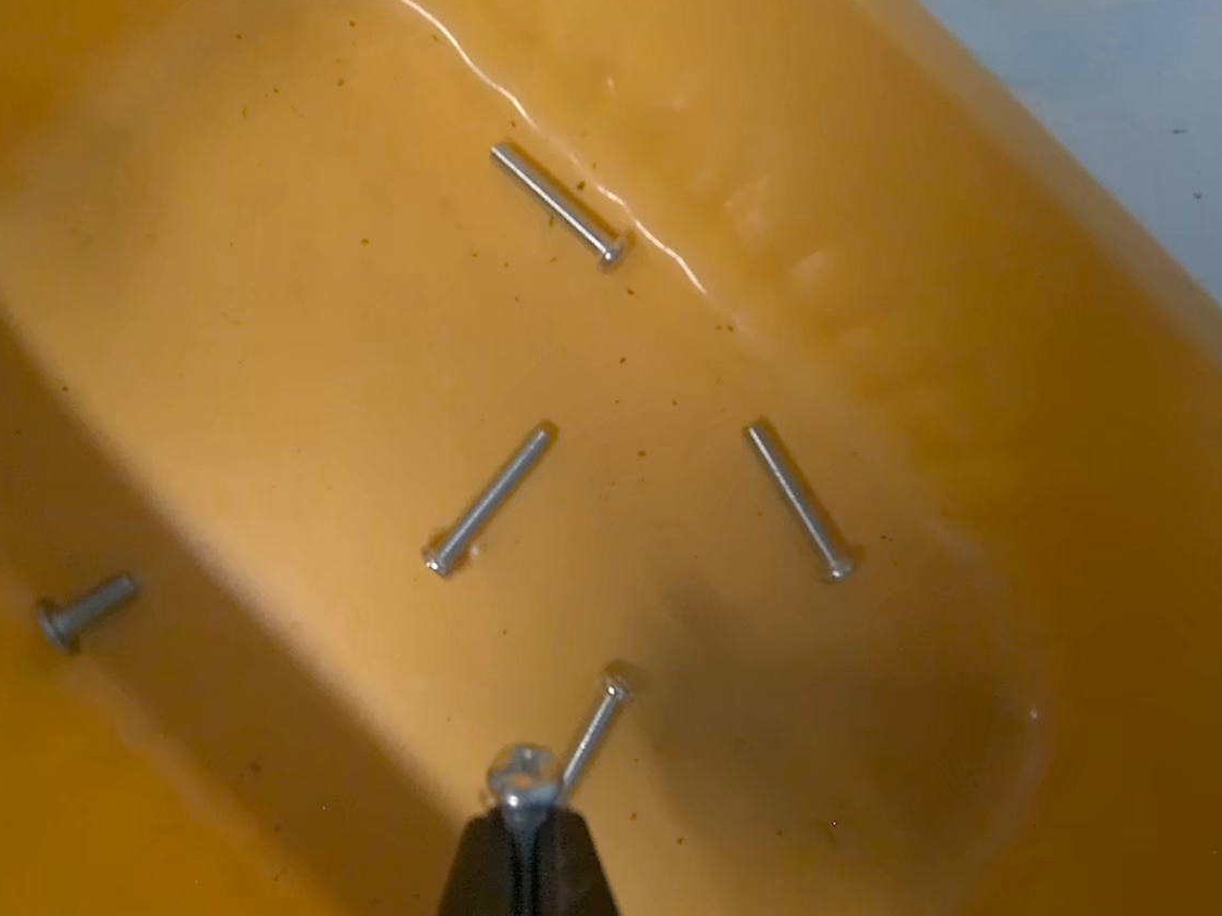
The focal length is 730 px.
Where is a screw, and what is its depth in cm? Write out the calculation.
Location: (444, 554)
Endpoints: (430, 569), (554, 434)
Apparent size = √((554 − 430)² + (569 − 434)²) = 183 px
Actual size ≈ 3.6 cm
Distance = focal length × actual size / apparent size = 730 × 3.6 / 183 = 14.4 cm
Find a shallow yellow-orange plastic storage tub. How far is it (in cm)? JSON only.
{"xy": [10, 256], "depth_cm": 14.5}
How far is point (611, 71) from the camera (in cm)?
13.8
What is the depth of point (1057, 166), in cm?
10.0
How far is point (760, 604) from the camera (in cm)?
15.2
